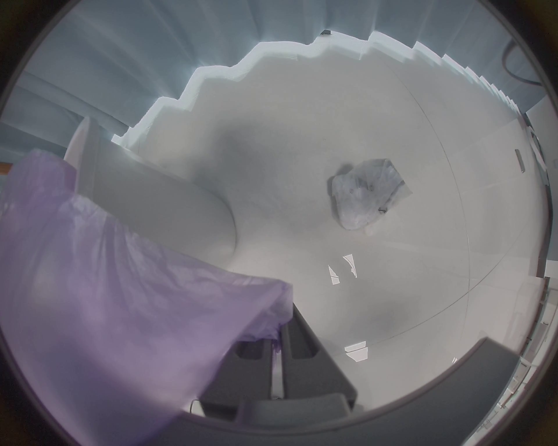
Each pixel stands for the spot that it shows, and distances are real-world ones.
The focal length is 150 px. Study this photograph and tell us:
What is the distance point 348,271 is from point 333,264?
0.03 metres

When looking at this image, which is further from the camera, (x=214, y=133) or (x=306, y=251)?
(x=214, y=133)

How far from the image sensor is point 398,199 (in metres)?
0.15

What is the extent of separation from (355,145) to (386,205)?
152 mm

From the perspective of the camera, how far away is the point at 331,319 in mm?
240

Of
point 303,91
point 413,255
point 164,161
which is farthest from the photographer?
point 164,161

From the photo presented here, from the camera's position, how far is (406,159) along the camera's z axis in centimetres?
22.8

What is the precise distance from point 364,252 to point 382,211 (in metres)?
0.10

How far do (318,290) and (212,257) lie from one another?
0.19m

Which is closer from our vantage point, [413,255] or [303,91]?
[413,255]

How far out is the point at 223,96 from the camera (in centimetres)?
29.9

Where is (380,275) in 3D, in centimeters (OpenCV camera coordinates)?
(18.3, 9.3, 23.0)

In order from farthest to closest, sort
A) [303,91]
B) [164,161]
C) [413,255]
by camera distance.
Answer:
1. [164,161]
2. [303,91]
3. [413,255]

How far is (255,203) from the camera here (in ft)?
0.89

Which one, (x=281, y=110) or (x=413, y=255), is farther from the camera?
(x=281, y=110)

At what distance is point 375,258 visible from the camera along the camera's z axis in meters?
0.23

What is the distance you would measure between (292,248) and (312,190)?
0.355 ft

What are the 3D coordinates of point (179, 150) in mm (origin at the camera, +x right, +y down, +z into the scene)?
(-247, -183, 308)

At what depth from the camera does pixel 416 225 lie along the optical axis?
0.728 ft

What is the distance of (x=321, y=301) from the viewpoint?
245 millimetres

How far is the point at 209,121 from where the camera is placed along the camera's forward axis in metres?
0.30

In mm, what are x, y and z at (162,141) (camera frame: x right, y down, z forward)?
(-329, -232, 323)

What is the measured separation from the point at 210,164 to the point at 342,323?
0.42m
